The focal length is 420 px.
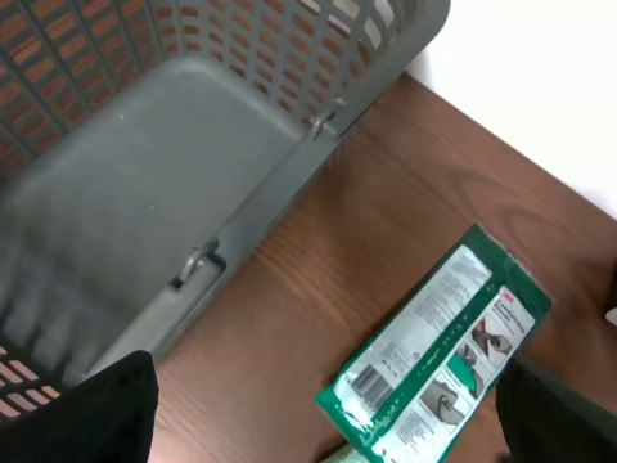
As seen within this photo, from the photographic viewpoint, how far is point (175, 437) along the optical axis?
41.3 centimetres

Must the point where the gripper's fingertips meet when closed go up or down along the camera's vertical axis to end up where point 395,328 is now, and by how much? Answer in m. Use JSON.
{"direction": "down", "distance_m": 0.072}

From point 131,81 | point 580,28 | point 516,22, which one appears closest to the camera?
point 580,28

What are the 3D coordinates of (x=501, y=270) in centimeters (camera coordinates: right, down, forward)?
(24.2, 4.9, 50.7)

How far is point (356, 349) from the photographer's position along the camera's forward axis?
462 mm

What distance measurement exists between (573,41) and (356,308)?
0.374 metres

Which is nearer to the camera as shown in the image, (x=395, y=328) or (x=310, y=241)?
(x=395, y=328)

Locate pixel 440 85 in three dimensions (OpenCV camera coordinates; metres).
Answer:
(0.187, -0.207, 0.580)

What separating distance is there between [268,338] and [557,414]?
40.2 centimetres

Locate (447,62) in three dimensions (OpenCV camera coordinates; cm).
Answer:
(18.6, -22.5, 54.3)

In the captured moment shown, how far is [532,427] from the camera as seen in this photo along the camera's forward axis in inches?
3.10

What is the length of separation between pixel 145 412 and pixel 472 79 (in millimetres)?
568

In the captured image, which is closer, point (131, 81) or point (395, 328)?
point (395, 328)

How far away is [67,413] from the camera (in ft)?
0.223

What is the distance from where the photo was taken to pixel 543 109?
51.1 centimetres

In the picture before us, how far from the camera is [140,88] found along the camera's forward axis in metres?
0.507

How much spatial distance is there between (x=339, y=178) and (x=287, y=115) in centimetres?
10.0

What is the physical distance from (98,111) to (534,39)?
1.645ft

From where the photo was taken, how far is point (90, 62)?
437 mm

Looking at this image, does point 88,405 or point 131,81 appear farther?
point 131,81

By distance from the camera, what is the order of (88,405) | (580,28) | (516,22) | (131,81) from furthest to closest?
(131,81) → (516,22) → (580,28) → (88,405)

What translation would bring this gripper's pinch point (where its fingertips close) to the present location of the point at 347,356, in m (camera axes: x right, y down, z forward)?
(0.039, 0.104, 0.363)

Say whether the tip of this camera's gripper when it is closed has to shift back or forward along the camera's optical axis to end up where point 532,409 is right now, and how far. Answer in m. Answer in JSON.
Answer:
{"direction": "back", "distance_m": 0.017}

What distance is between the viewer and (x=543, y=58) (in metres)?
0.464

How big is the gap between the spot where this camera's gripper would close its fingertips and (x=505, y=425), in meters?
0.041

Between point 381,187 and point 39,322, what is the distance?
0.399 metres

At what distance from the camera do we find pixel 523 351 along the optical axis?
0.484 m
